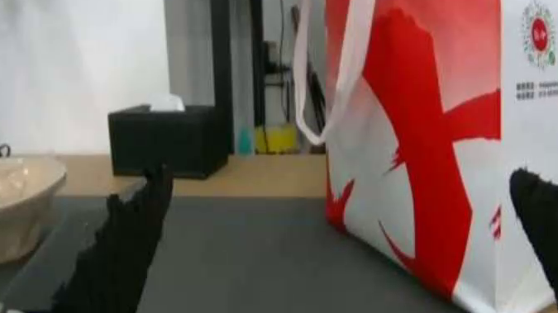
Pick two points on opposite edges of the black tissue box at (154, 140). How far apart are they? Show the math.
Actual size ≈ 22.0 cm
Edges: (109, 140), (224, 142)
Size in the image = √((224 − 109)² + (142 − 140)²) = 115 px
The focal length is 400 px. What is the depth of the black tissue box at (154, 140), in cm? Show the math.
Depth = focal length × actual size / size in the image = 400 × 22.0 / 115 = 76.5 cm
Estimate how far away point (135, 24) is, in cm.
91.1
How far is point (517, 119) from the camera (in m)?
0.333
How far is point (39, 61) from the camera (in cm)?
94.1
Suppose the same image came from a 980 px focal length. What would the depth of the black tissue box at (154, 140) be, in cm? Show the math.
Depth = focal length × actual size / size in the image = 980 × 22.0 / 115 = 187.5 cm
